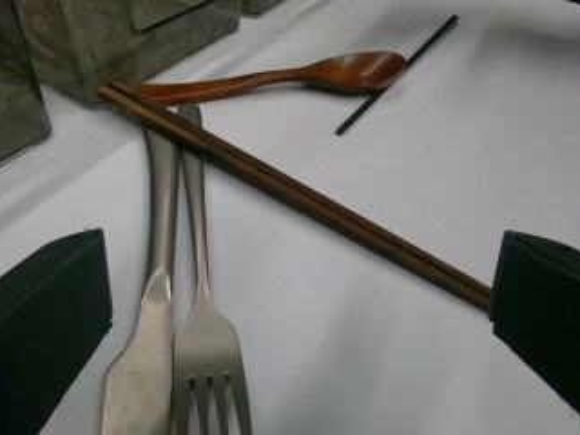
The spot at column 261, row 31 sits 31 centimeters from the camera.
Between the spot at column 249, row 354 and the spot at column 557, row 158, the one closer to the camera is the spot at column 249, row 354.
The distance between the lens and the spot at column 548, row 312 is 7 centimeters.
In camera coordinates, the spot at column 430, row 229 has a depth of 20 centimeters.
